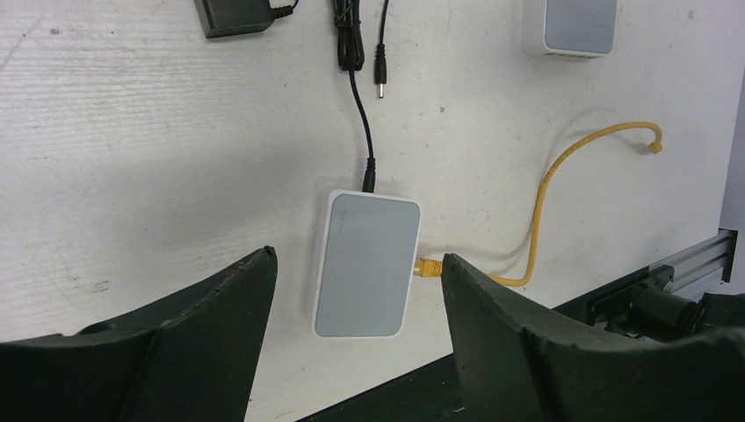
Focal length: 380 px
### How far from the camera would you say the black adapter is? Tell me briefly.
It's about 7.7in away.

### Can you confirm the jaws are lined up with the black adapter to within 2in? Reply YES or NO.
NO.

